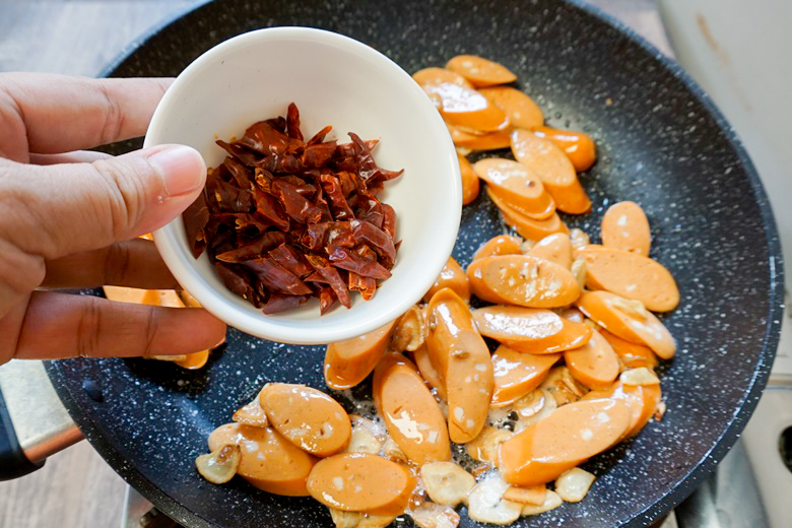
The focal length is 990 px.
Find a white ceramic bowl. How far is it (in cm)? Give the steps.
Position in the image: (343, 107)
Opposite edges: (231, 40), (413, 302)
Size in pixels = √((413 − 231)² + (302 − 40)²) = 319 px
Real size ≈ 10.7 cm
Depth = focal length × real size / size in pixels = 990 × 10.7 / 319 = 33.2 cm
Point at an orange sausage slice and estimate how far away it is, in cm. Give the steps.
Position in the image: (461, 365)
Opposite edges: (447, 289), (473, 438)
Size in pixels = √((473 − 447)² + (438 − 289)²) = 151 px
Real size ≈ 5.5 cm
Depth = focal length × real size / size in pixels = 990 × 5.5 / 151 = 36.1 cm
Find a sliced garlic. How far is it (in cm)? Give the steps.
Position in the image: (446, 482)
Opposite edges: (420, 471), (468, 491)
Size in pixels = √((468 − 420)² + (491 − 471)²) = 52 px
Real size ≈ 1.8 cm
Depth = focal length × real size / size in pixels = 990 × 1.8 / 52 = 34.3 cm
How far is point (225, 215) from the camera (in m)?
0.314
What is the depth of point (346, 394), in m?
0.374
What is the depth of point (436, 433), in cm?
35.7
